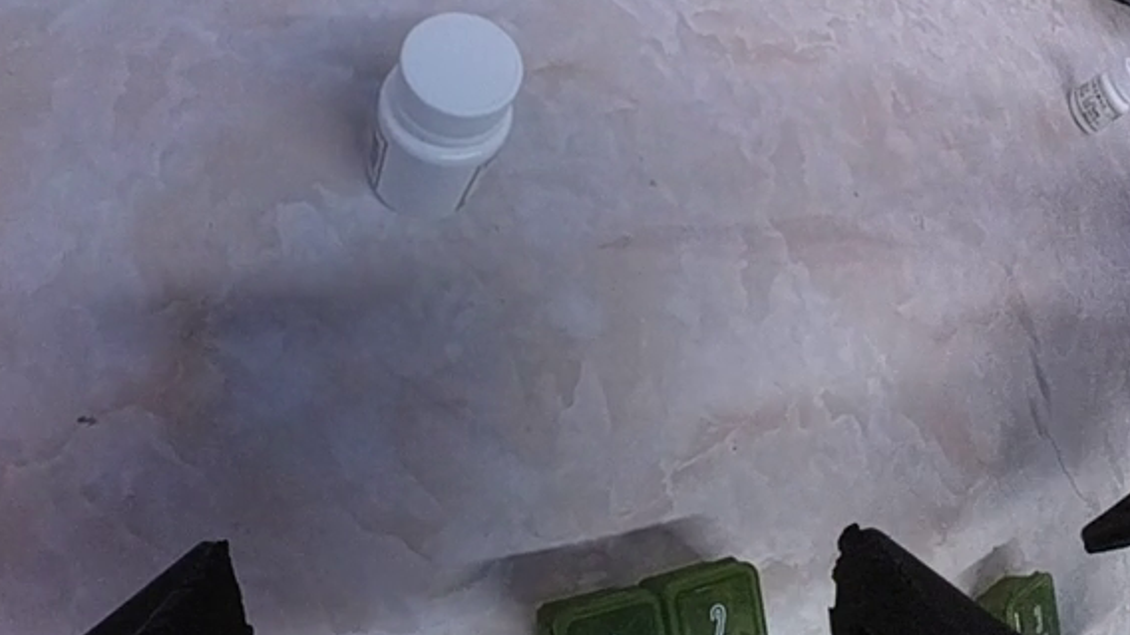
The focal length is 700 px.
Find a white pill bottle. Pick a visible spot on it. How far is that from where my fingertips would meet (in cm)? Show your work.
Where the fingertips would meet: pixel (538, 584), depth ≈ 9.4 cm
White pill bottle: pixel (444, 104), depth ≈ 15.0 cm
Ahead = object depth - fingertip depth = 15.0 - 9.4 = 5.6 cm
Right of the fingertips ≈ -2.0 cm
Down from the fingertips ≈ -7.9 cm
Total distance = √(ahead² + right² + down²) = √(5.6² + (-2.0)² + (-7.9)²) = 9.9 cm
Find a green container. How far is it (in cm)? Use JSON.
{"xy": [715, 612], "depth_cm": 16.0}
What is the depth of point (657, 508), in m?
0.191
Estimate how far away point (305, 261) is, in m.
0.188
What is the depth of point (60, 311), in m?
0.163
